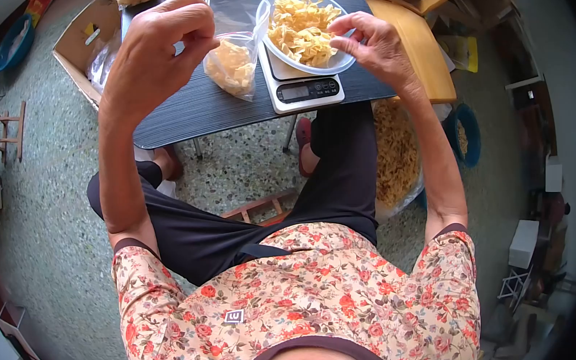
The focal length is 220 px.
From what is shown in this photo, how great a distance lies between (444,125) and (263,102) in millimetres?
1420

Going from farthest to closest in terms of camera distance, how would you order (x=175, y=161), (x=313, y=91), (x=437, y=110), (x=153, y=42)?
1. (x=437, y=110)
2. (x=175, y=161)
3. (x=313, y=91)
4. (x=153, y=42)

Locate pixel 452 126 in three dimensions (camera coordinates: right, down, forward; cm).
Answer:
(111.8, -31.8, 116.0)

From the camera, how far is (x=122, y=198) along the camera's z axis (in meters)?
0.213

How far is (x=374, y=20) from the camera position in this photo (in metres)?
0.206

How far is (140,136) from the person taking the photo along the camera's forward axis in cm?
30.5

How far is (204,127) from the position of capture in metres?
0.335

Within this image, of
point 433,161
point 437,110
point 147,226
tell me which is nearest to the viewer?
point 433,161

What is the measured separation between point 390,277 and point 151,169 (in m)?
0.614

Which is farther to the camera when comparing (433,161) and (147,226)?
(147,226)

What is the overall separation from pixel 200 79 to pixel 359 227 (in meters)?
0.441

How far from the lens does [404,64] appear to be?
222 mm

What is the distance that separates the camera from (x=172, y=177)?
2.421ft

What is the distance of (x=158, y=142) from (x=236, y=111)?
0.141 m

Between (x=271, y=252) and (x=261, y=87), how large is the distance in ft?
0.912

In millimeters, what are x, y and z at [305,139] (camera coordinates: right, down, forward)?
(69, -157, 861)

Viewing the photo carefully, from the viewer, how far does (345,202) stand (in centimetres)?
47.3

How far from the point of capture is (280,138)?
89.7 centimetres

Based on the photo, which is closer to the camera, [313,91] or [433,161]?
[433,161]

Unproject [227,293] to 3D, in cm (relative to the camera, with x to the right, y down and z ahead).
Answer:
(-7.8, 15.5, 26.6)

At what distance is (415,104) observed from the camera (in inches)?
9.42

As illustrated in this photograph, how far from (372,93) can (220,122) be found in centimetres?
31.9
